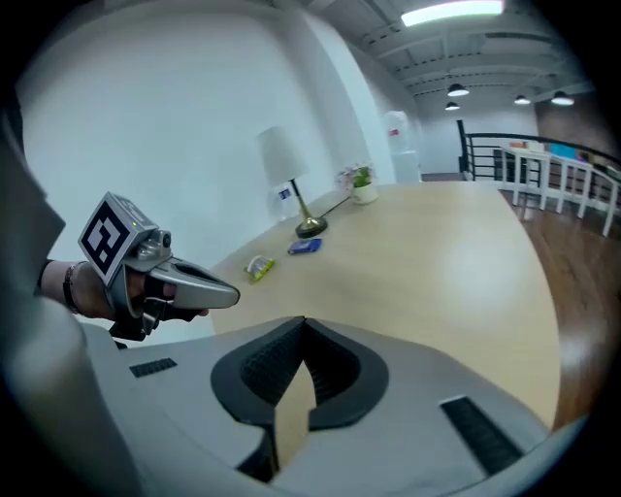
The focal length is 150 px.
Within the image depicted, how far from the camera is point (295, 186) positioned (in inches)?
19.13

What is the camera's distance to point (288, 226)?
0.708m

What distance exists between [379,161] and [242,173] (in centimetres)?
111.2

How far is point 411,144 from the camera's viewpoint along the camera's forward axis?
4.037 ft

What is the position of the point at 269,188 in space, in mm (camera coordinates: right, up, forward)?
(-215, 324, 782)

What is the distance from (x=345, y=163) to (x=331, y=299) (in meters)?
1.205

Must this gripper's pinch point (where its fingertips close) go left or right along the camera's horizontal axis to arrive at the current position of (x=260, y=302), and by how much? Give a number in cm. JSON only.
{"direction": "left", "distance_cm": 10.3}

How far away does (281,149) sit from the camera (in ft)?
1.273

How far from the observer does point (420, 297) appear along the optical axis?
19.2 cm

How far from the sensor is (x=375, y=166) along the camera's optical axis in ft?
3.420

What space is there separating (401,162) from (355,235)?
1.532 meters

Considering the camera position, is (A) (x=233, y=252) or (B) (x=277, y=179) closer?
(B) (x=277, y=179)

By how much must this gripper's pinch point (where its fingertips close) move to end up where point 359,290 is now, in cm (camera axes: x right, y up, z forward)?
(10.2, -2.8, 14.9)

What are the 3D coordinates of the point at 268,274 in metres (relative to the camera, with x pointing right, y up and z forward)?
(-0.114, -0.081, 0.415)

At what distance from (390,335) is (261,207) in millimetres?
779

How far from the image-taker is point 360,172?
522 millimetres

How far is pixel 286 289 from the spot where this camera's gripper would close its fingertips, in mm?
233

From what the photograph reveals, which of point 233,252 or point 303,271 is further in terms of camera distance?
point 233,252

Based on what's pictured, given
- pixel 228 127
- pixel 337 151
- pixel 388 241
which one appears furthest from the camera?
pixel 337 151

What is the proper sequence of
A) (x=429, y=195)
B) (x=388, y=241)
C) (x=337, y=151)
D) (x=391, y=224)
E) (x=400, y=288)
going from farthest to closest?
(x=337, y=151) > (x=429, y=195) > (x=391, y=224) > (x=388, y=241) > (x=400, y=288)

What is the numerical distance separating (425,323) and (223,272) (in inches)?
24.98

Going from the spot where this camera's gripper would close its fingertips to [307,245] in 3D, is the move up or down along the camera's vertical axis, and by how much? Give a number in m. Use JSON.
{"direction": "up", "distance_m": 0.057}

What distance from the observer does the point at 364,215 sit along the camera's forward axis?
508 mm

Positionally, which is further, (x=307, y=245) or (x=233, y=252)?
(x=233, y=252)

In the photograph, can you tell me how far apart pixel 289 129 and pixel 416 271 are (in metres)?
1.033

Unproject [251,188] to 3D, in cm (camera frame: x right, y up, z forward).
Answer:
(-29.4, 30.4, 72.0)

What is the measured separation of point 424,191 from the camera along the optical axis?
1.612ft
